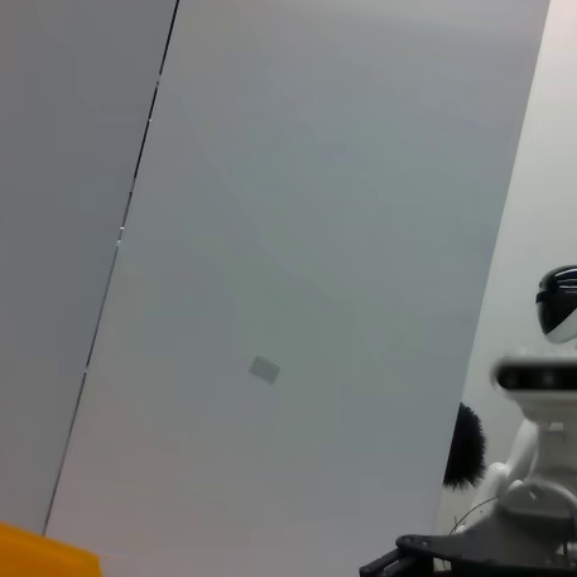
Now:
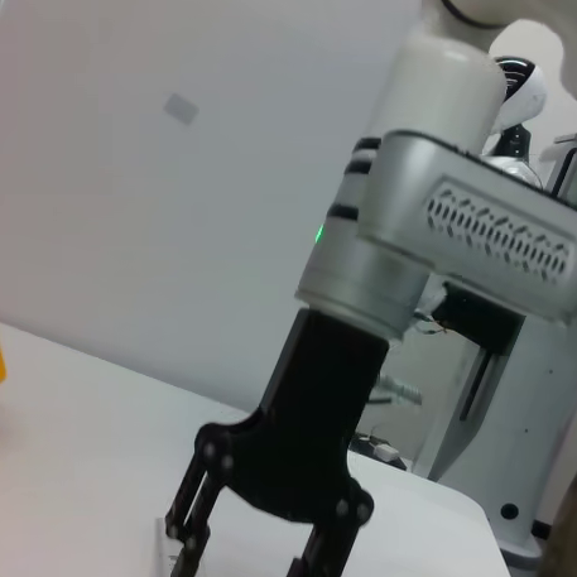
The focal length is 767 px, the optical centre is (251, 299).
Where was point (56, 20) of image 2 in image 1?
[151, 303]
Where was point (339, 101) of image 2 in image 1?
[409, 350]
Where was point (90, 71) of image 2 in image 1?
[182, 343]
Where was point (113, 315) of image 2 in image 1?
[211, 571]
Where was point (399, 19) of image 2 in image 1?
[455, 275]
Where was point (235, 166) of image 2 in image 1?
[318, 416]
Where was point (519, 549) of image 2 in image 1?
out of view
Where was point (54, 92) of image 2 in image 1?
[151, 364]
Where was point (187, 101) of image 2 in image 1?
[269, 361]
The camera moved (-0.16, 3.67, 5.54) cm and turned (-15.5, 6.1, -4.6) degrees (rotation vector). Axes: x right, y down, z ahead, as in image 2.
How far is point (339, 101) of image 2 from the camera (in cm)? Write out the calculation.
Match in image 1: (409, 350)
Lens distortion: small
With the camera's turn undone = (409, 350) rotated by (15.5, -6.1, 4.6) degrees = (331, 151)
Parallax in y = 151 - 101 = 50 px
Pixels from centre = 151 - 299 = -148 px
Depth = (focal length * move down - pixels from centre * move ahead) / parallax = (767 * 3.67 - (-148) * 5.54) / 50 = (2814.89 - (-819.92)) / 50 = 3634.81 / 50 = 72.7 cm
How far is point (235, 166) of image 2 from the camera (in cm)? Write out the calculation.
Match in image 1: (318, 416)
Lens distortion: small
With the camera's turn undone = (318, 416) rotated by (15.5, -6.1, 4.6) degrees = (234, 209)
Parallax in y = 209 - 166 = 43 px
Pixels from centre = 209 - 299 = -90 px
Depth = (focal length * move down - pixels from centre * move ahead) / parallax = (767 * 3.67 - (-90) * 5.54) / 43 = (2814.89 - (-498.6)) / 43 = 3313.49 / 43 = 77.1 cm
